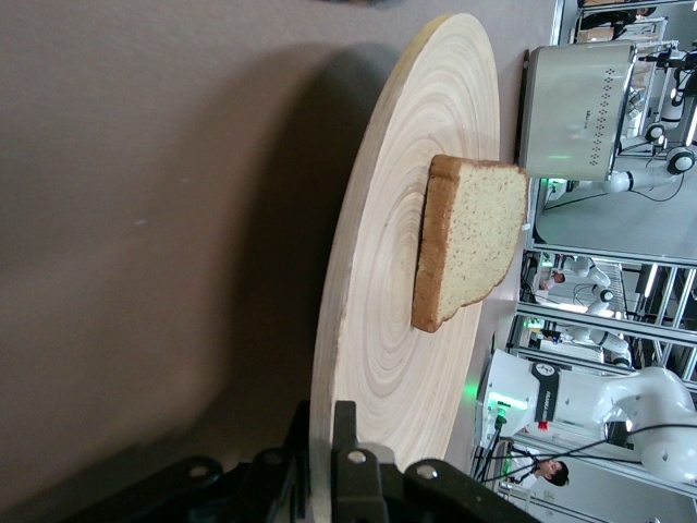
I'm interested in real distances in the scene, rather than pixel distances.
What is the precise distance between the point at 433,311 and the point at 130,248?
0.169m

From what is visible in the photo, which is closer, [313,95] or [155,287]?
[155,287]

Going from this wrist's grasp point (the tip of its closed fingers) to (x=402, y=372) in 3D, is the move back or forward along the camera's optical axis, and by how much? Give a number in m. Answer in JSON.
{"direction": "forward", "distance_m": 0.083}

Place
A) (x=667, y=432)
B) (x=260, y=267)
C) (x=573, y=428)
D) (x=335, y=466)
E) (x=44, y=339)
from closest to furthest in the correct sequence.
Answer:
(x=44, y=339) < (x=335, y=466) < (x=260, y=267) < (x=667, y=432) < (x=573, y=428)

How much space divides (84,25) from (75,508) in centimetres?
11.3

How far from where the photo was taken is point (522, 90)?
82.9 centimetres

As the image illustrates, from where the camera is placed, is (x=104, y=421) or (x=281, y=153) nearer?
(x=104, y=421)

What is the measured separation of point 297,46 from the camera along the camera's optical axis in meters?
0.159

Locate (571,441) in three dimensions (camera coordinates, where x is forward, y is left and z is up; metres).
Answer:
(0.916, -0.480, -0.384)

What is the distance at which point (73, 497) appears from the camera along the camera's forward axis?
0.335ft

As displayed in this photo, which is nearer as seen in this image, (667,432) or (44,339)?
(44,339)

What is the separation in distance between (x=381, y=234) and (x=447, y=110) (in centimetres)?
7.6

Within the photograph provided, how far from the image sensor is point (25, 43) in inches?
3.19

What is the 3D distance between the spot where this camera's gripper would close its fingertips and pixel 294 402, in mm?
31

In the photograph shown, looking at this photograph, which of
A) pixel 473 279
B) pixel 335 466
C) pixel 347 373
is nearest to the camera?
pixel 335 466

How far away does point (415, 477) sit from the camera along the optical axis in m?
0.107

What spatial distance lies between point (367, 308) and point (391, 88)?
9.7 centimetres

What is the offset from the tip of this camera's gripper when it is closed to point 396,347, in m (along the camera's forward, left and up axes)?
(0.071, -0.035, 0.017)

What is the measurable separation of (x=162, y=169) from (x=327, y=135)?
0.089 m

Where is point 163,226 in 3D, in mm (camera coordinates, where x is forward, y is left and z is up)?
(115, 52, 11)

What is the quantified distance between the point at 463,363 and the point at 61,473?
0.305 meters

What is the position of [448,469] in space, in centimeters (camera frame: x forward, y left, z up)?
(11.1, -2.5, -5.4)

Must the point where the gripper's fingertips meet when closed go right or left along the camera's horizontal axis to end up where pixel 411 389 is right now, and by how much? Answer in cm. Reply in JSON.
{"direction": "right", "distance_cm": 4.7}

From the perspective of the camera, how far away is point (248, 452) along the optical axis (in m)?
0.165

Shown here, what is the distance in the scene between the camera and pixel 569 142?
2.662 feet

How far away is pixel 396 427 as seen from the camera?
0.824 ft

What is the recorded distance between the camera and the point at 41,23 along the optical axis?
83mm
